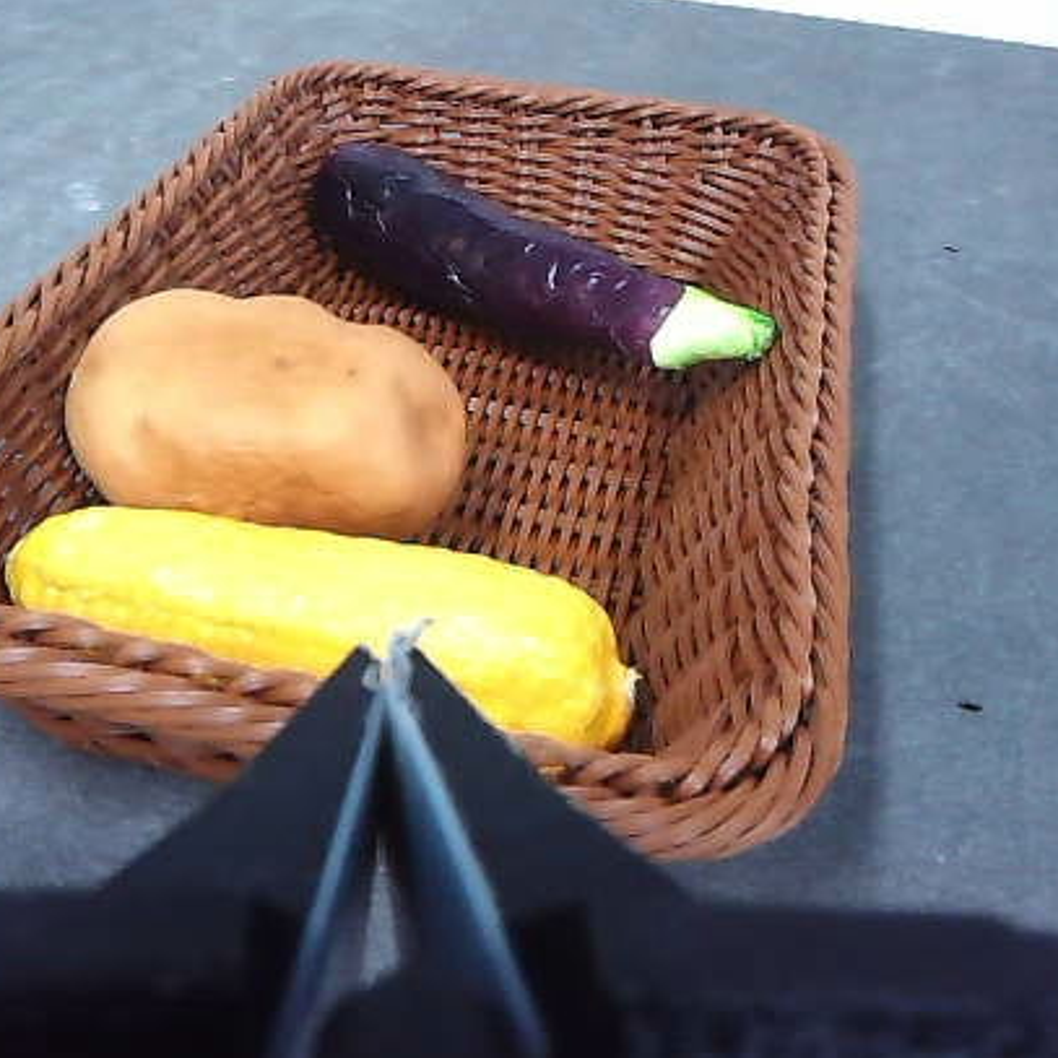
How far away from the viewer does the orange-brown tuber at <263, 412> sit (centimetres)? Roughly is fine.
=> 25 centimetres
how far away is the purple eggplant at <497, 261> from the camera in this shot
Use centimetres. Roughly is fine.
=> 34 centimetres
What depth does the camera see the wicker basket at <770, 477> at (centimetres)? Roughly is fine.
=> 25 centimetres
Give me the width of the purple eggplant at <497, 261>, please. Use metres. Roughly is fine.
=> 0.04 metres
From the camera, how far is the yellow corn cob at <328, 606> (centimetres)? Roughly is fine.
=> 22 centimetres
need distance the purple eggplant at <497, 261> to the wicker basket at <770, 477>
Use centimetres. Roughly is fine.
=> 12 centimetres
